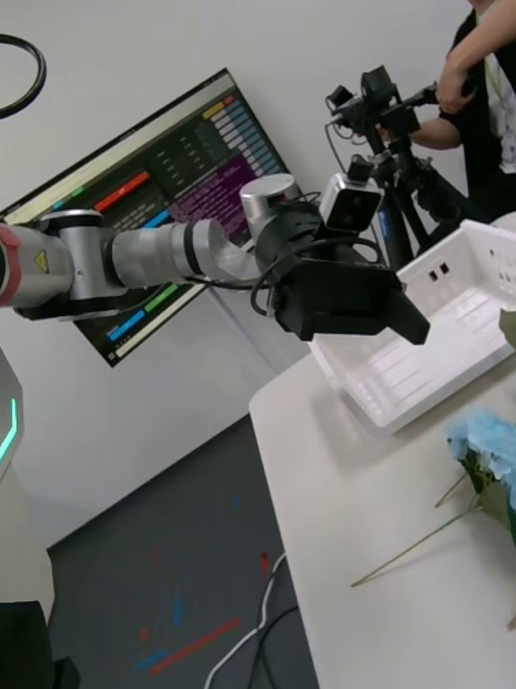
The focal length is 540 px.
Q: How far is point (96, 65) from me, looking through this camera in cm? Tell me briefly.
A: Estimated at 216 centimeters.
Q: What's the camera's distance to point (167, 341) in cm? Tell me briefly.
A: Roughly 256 centimeters.
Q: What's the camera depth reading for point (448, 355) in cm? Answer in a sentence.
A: It's roughly 88 centimeters from the lens.
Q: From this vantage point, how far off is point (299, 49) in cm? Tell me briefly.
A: 224 centimeters or so.
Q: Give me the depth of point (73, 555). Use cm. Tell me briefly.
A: 279 centimeters.
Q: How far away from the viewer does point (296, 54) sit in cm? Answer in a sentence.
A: The camera is 224 centimeters from point (296, 54).
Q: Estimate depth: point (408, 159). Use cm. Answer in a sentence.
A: That's 111 centimeters.
